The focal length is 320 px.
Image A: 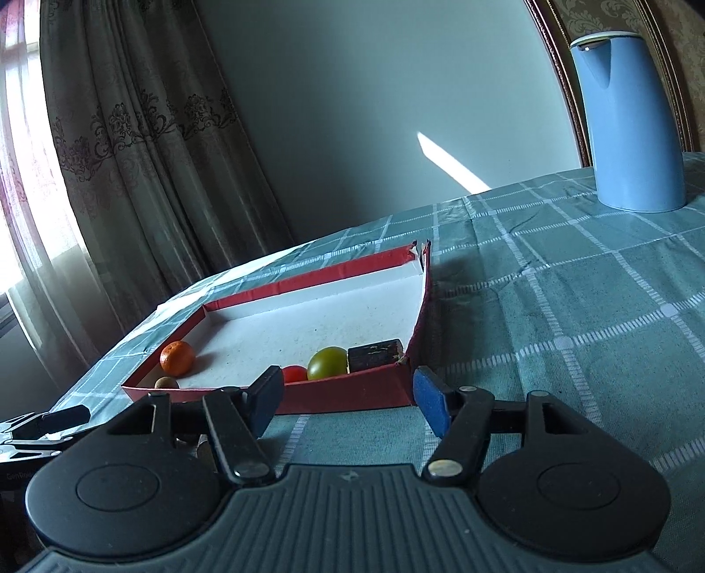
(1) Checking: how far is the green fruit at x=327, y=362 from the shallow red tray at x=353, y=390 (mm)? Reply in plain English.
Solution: They're about 32 mm apart.
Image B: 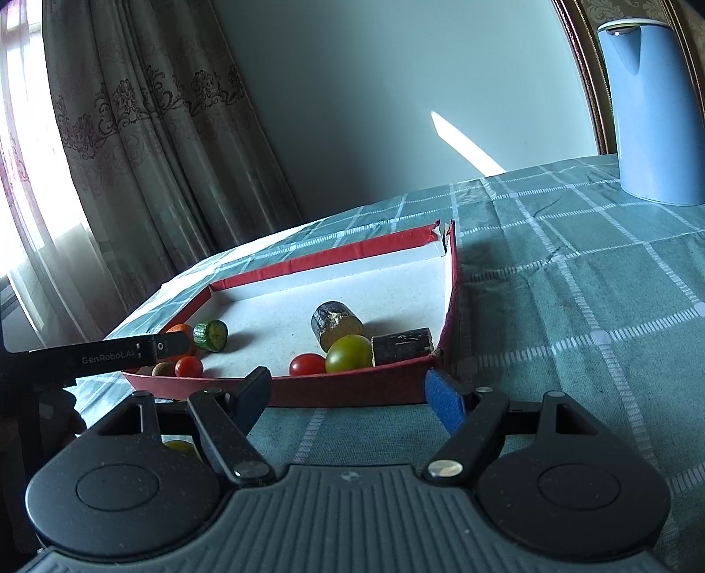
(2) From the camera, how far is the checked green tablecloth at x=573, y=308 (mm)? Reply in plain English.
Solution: Roughly 188 mm.
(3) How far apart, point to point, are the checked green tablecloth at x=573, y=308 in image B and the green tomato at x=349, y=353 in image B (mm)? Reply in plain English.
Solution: Roughly 156 mm.
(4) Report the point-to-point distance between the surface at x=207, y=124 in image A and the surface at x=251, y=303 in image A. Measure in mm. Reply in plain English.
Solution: Estimated: 1121 mm.
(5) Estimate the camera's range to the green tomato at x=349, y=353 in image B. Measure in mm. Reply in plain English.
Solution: Roughly 198 mm.
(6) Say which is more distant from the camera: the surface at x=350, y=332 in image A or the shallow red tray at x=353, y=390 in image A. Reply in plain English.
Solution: The more distant is the surface at x=350, y=332 in image A.
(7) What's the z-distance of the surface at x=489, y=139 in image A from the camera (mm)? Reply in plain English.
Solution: Roughly 905 mm from the viewpoint.
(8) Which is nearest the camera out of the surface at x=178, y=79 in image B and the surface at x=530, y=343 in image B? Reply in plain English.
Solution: The surface at x=530, y=343 in image B is nearer.
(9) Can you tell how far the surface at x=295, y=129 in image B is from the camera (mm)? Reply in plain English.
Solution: Roughly 1231 mm from the viewpoint.
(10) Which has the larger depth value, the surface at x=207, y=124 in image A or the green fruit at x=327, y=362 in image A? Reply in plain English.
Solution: The surface at x=207, y=124 in image A is deeper.
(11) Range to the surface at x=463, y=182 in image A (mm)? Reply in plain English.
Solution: Estimated at 1031 mm.
